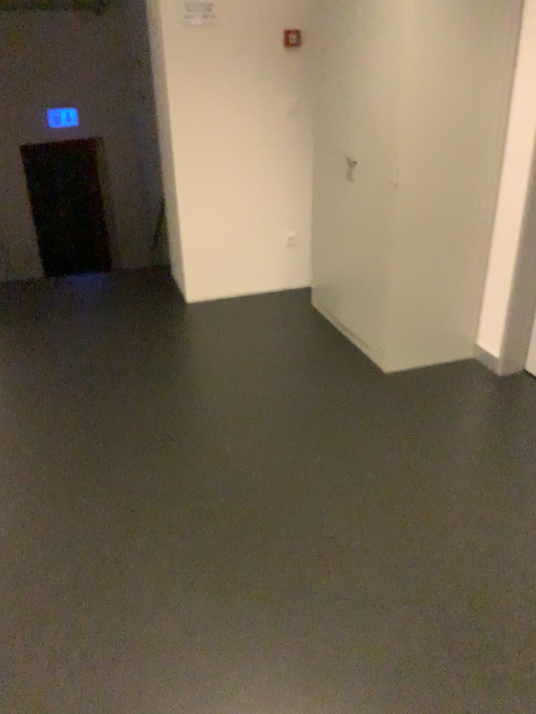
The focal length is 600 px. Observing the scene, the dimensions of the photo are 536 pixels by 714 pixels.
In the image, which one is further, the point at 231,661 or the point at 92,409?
the point at 92,409

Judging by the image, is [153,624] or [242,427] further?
[242,427]

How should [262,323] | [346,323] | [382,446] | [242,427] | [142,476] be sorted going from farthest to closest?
[262,323]
[346,323]
[242,427]
[382,446]
[142,476]

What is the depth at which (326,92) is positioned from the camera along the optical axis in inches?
124

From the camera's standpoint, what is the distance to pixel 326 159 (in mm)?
3281

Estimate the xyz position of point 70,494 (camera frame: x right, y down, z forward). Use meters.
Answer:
(-0.72, 0.53, 2.19)

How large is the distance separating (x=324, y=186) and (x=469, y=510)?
6.57ft

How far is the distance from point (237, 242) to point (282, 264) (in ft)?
1.17

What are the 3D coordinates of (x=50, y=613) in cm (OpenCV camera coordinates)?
(-61, 75, 170)

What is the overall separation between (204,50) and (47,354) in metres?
1.89

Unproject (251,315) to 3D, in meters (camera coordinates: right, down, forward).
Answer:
(-0.10, -0.21, 3.68)

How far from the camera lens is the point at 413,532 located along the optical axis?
1.97 meters

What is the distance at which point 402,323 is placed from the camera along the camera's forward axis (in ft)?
9.51

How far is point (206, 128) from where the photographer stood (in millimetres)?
3527

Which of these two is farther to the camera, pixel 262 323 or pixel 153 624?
pixel 262 323

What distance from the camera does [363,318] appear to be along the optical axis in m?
3.11

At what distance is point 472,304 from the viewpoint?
2.97m

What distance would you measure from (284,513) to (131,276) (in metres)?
2.88

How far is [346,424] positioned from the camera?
257 centimetres

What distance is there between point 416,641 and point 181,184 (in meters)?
2.82

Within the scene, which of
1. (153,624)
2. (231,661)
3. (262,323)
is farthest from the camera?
(262,323)

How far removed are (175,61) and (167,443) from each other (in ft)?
7.16

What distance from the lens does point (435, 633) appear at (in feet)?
5.34
